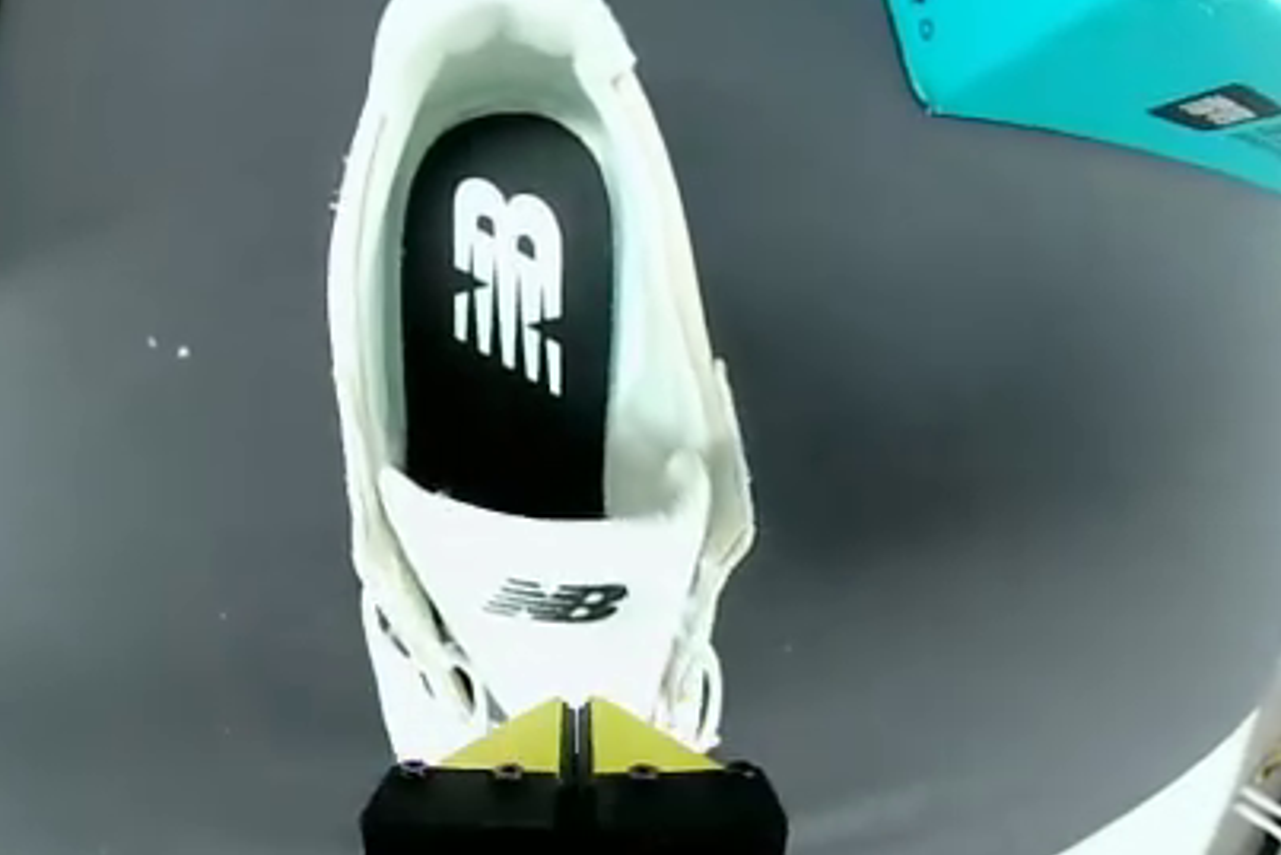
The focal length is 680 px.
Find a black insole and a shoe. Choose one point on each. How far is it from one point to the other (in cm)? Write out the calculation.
Black insole: at (506, 201), depth: about 17.2 cm
Shoe: at (545, 456), depth: about 19.1 cm
Offset across the image: about 6.9 cm
Depth offset = 19.1 - 17.2 = 1.9 cm
Total distance = sqrt(offset across the image^2 + depth offset^2) = sqrt(6.9^2 + 1.9^2) = 7.2 cm
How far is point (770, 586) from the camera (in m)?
0.239
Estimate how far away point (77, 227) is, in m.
0.201
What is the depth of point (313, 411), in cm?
21.9
